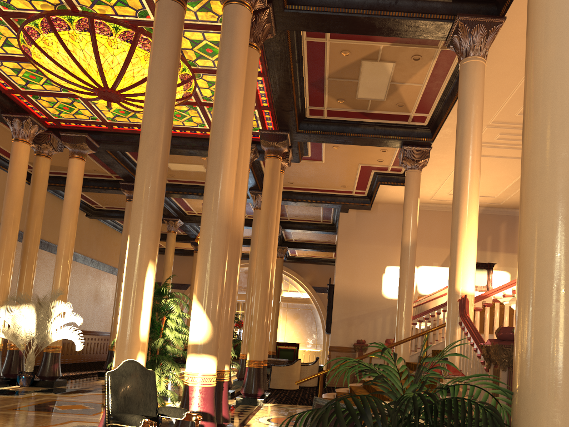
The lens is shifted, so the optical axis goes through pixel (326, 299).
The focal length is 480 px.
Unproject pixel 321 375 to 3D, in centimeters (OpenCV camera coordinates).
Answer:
(0, 130, 834)

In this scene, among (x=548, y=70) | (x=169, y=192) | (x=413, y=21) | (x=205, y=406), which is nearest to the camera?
(x=548, y=70)

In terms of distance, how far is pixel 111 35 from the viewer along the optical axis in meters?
7.64

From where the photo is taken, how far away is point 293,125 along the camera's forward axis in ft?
33.5

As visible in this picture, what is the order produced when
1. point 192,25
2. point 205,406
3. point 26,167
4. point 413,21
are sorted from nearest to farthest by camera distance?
point 205,406, point 413,21, point 192,25, point 26,167

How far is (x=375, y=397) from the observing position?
213cm

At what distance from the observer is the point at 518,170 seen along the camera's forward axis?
42.6 ft

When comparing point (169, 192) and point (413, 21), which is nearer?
point (413, 21)

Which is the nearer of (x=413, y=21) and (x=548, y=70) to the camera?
(x=548, y=70)

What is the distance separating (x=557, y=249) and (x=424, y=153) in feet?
30.6

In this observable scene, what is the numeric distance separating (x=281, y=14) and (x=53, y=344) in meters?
8.55

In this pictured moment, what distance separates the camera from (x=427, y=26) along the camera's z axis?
6842 mm

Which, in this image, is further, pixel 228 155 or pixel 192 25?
pixel 192 25

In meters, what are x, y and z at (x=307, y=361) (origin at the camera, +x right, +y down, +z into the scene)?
(-0.79, 3.47, 27.06)

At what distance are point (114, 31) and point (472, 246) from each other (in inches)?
255

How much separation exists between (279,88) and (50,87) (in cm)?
491

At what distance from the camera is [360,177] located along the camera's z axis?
13.9 m

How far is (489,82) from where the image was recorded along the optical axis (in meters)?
8.89

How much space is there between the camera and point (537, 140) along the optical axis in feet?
7.25

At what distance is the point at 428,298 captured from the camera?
13780mm

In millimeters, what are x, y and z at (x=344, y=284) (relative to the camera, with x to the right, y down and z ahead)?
(745, -515, 16334)

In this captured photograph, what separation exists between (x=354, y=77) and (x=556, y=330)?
794 centimetres

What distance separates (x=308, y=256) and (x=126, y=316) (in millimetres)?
21417
